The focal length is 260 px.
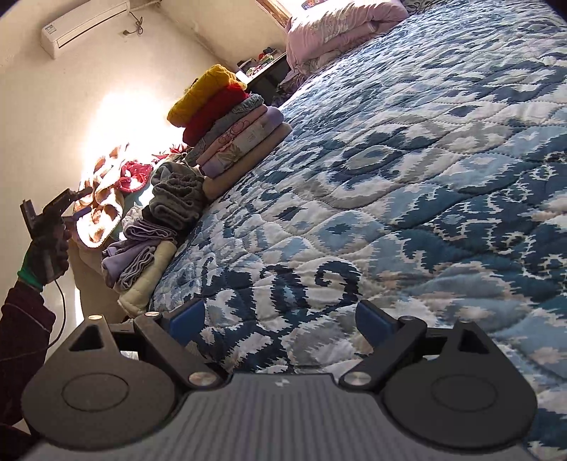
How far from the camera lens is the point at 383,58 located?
0.51 m

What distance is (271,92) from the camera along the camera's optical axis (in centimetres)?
196.3

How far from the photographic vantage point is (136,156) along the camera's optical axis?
1.21 meters

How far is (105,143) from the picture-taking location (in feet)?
4.45

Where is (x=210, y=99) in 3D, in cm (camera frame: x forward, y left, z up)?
(50.7, 15.3, 30.7)

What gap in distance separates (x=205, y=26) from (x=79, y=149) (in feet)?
4.79

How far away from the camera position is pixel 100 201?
1054mm

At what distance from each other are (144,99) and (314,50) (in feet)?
4.12

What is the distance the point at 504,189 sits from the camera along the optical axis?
11.9cm

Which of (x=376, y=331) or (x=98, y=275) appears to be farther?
(x=98, y=275)

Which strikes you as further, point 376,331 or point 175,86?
point 175,86

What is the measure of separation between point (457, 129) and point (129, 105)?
1960 mm

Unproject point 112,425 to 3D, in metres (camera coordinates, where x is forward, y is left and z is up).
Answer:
(0.034, 0.033, -0.037)

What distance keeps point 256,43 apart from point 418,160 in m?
2.10

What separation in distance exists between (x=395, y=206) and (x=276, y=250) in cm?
12.2

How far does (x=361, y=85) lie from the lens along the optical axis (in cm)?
44.3

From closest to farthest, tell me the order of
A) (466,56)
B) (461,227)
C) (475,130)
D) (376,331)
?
(376,331) < (461,227) < (475,130) < (466,56)

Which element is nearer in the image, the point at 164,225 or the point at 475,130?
the point at 475,130

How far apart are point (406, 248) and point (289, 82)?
166.1 centimetres

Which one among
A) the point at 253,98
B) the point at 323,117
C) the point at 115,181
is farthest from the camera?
the point at 115,181

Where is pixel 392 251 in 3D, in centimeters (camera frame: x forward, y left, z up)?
(16.2, -7.3, -0.8)

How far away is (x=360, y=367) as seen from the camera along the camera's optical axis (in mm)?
61

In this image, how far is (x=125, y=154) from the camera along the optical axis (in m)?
1.19
